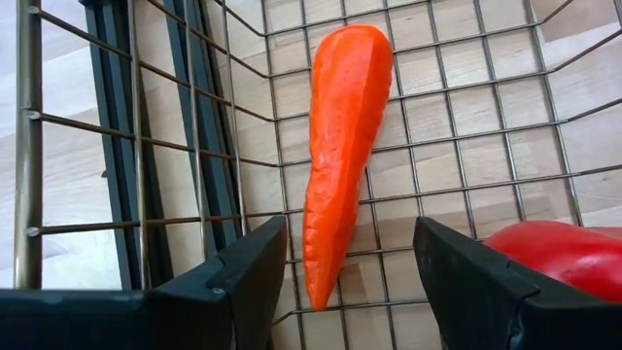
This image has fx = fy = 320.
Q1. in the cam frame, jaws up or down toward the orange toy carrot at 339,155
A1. up

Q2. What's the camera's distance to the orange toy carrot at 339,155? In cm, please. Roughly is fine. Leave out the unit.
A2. 14

